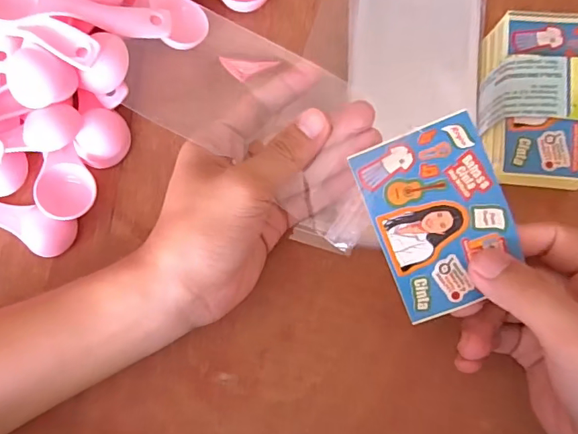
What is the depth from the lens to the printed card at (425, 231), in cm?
22.4
